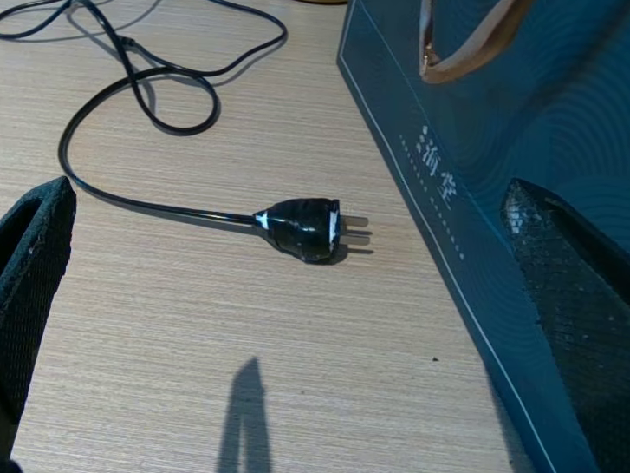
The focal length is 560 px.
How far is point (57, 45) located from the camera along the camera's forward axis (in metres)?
0.401

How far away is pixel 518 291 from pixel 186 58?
0.292m

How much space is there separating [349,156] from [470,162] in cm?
10.7

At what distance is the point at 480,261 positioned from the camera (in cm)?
27.4

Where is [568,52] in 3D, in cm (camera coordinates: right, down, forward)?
(8.6, -6.3, 20.0)

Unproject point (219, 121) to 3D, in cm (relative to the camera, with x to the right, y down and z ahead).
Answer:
(-6.4, -7.7, 36.8)

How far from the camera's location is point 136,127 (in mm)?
352

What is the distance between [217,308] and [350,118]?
0.181 m

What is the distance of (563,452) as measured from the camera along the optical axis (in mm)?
229

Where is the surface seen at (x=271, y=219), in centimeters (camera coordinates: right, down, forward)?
(-2.3, -0.9, 29.1)

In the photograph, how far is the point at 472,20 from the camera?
249mm

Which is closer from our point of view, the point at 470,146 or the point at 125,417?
the point at 125,417

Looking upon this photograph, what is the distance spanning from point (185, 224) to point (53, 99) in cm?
14.7

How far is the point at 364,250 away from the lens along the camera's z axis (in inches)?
12.34

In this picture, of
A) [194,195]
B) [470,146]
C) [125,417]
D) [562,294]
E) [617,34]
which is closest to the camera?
[562,294]

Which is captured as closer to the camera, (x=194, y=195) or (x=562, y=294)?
(x=562, y=294)

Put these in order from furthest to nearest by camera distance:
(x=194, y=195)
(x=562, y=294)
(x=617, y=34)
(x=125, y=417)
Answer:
(x=194, y=195) → (x=125, y=417) → (x=617, y=34) → (x=562, y=294)

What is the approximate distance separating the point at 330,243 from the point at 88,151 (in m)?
0.162

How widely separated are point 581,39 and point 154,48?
0.316 m

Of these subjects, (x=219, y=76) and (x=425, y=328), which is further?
(x=219, y=76)

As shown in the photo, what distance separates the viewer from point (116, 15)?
0.441 metres

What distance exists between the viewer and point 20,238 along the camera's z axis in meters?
0.091

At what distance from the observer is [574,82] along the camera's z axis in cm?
20.0
